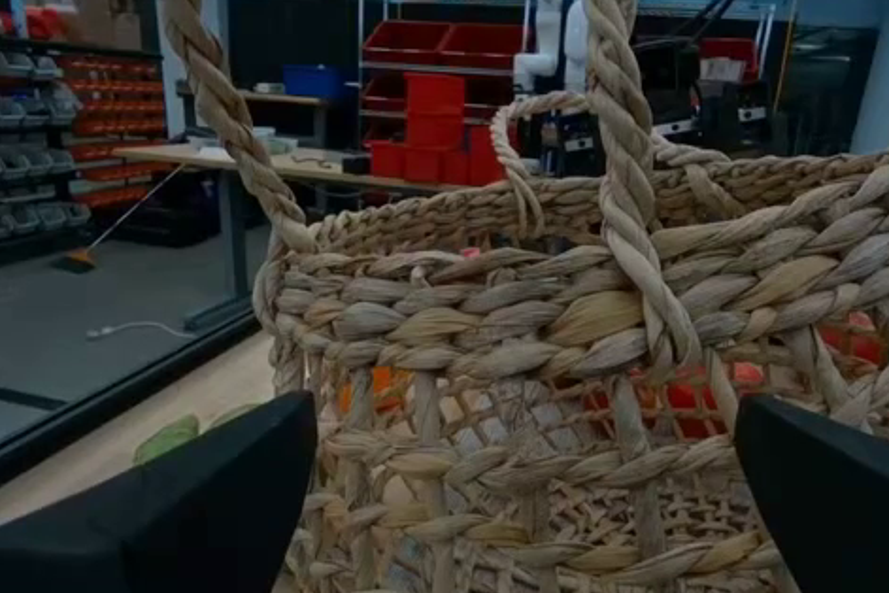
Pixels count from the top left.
Vertical misalignment, gripper frame, to the basket at (472, 514): how much and which way? Down 4 centimetres.
Where does the basket at (472, 514) sit, left or right, with respect to the gripper? Left.
